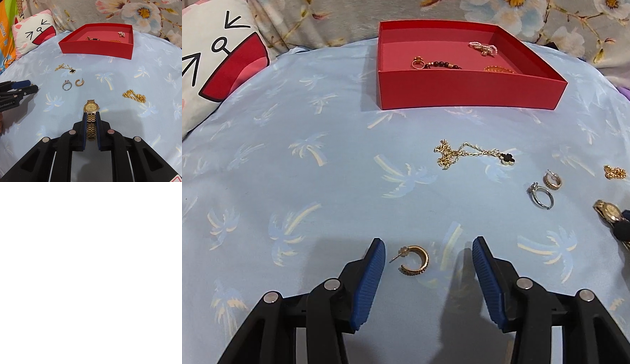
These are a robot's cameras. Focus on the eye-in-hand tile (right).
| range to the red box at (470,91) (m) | 0.222 |
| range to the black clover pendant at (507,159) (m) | 0.177 |
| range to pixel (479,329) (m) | 0.093 |
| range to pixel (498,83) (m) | 0.214 |
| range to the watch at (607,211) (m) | 0.127 |
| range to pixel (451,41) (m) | 0.374 |
